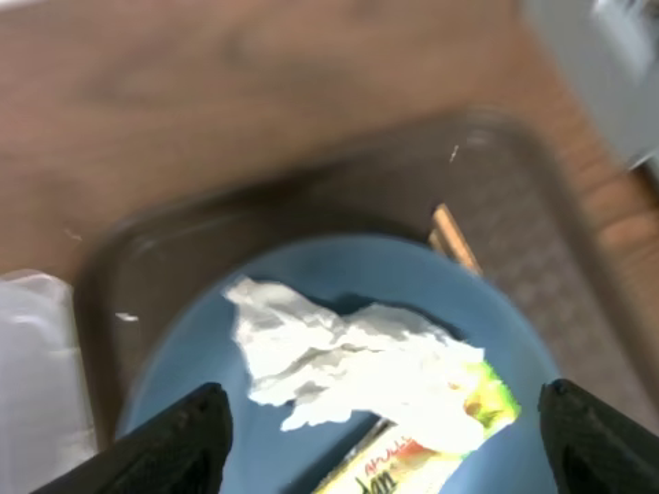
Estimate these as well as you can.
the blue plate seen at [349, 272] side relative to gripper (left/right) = Left.
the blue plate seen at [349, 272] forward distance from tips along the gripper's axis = 13.7cm.
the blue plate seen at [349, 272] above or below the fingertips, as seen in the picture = Above.
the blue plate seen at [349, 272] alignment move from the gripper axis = 1.7cm to the left, then 4.4cm down.
